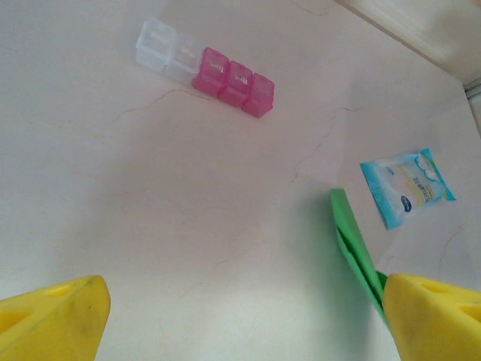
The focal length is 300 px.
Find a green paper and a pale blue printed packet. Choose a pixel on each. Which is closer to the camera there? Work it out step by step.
Green paper: at (349, 238), depth ≈ 29.7 cm
Pale blue printed packet: at (406, 183), depth ≈ 41.7 cm
Comparison: 29.7 < 41.7
Closer to the camera: green paper
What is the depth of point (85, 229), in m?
0.209
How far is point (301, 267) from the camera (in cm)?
29.4
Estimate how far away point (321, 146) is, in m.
0.368
